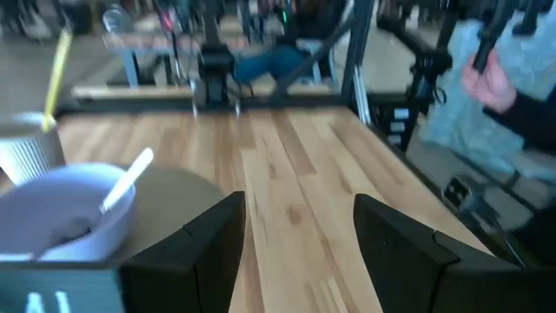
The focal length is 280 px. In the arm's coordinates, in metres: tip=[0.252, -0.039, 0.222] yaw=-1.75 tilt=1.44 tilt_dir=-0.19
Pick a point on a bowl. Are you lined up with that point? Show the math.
Bowl: at (61, 198)
Where the gripper would land if lowered straight down: below the picture
Error right in the picture ≈ -0.292 m
Error up in the picture ≈ 0.211 m
Picture right, in the arm's axes = (cos(yaw), sin(yaw)) = (cos(-1.75), sin(-1.75)) = (-0.178, -0.984)
Picture up, in the arm's axes = (-sin(yaw), cos(yaw)) = (0.984, -0.178)
Move = error right × picture right + error up × picture up = -0.292 × (-0.178, -0.984) + 0.211 × (0.984, -0.178) = (0.260, 0.250) m
Target = tip + move = (0.252, -0.039) + (0.260, 0.250) = (0.512, 0.211) m
Length of the move = √(0.260² + 0.250²) = 0.361 m
Lined up (within 0.02 m)? 0.361 ≥ 0.02, so no
